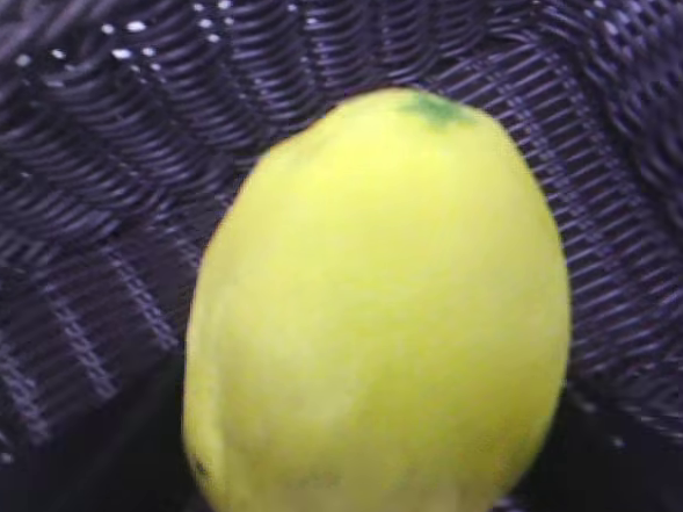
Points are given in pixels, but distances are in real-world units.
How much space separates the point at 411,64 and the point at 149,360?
136 millimetres

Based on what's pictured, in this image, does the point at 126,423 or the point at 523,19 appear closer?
the point at 126,423

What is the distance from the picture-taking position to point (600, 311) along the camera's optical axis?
20.9cm

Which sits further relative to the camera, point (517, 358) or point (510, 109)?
point (510, 109)

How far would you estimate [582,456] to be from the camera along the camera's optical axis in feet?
0.29

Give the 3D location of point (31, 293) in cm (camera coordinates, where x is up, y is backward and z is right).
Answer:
(-1.2, -19.3, -10.3)

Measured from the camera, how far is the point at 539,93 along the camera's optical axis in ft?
0.69

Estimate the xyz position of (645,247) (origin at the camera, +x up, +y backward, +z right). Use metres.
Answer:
(0.003, -0.212, 0.112)

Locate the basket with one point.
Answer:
[89, 145]

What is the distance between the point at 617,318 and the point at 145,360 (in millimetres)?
167

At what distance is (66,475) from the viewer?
0.07 m

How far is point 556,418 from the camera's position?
0.309 ft

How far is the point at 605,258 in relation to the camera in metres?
0.21

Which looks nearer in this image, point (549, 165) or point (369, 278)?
point (369, 278)

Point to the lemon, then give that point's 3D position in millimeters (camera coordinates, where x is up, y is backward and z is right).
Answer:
(380, 317), at (-8, -73, 5)

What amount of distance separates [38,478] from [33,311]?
0.450ft

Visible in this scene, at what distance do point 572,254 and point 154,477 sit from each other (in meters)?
0.17

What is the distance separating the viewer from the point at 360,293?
73 mm

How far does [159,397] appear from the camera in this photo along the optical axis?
95 millimetres
